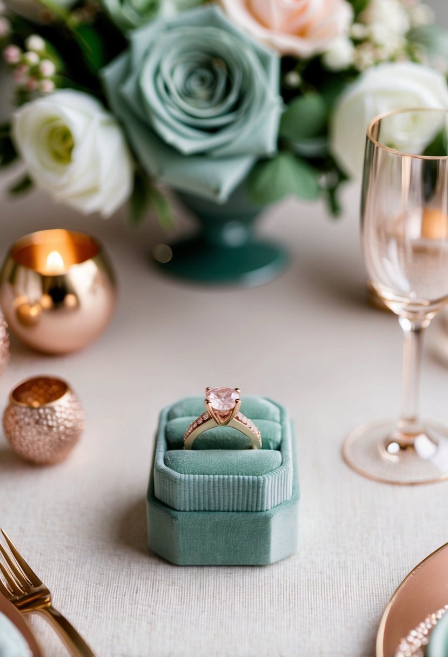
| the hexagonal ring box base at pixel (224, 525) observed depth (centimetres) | 42 |
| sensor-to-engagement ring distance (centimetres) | 42 |
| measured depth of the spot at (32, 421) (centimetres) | 46 |
